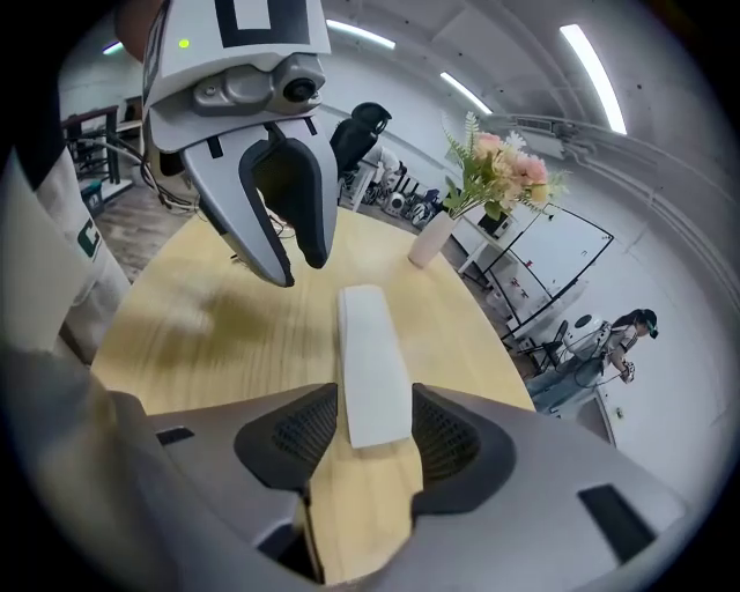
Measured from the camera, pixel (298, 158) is 10 centimeters away.
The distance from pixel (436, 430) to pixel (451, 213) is 37 centimeters.
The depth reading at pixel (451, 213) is 32 centimeters.
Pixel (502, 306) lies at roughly 252 centimeters from the camera.
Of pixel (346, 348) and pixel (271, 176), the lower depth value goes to pixel (271, 176).
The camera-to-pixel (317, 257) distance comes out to 14 centimeters.
